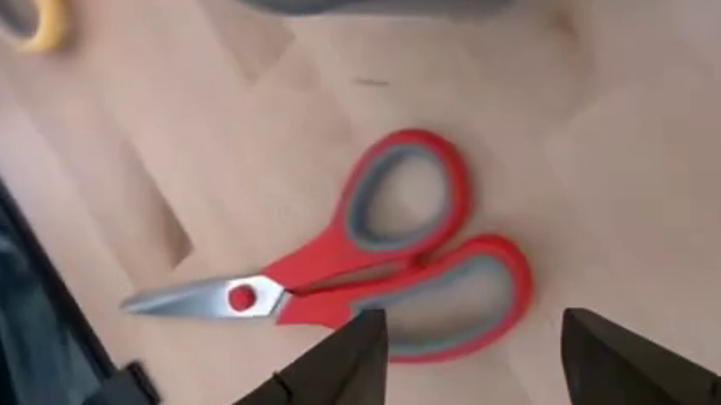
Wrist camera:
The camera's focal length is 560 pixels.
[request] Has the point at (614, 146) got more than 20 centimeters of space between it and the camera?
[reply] No
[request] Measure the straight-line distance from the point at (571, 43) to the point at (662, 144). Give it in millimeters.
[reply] 38 millimeters
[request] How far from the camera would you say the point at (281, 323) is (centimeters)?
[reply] 22.5 centimeters
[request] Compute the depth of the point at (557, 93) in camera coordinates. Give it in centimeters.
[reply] 15.7 centimeters
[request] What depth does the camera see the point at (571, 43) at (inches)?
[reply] 6.0 inches
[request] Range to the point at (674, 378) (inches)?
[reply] 2.7 inches
